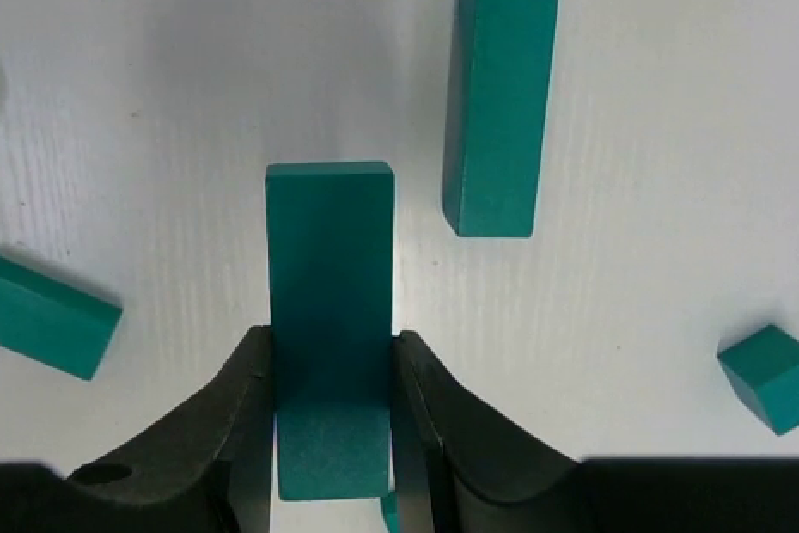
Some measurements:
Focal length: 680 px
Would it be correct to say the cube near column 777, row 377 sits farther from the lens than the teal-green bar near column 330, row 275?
Yes
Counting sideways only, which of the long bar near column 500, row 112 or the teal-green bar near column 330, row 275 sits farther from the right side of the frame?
The teal-green bar
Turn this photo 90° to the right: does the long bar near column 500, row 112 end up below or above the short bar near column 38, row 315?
Below
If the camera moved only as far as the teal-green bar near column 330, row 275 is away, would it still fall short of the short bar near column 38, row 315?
Yes
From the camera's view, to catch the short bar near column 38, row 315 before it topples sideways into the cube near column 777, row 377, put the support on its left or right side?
Right
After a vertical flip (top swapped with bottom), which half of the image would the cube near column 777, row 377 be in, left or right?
Right
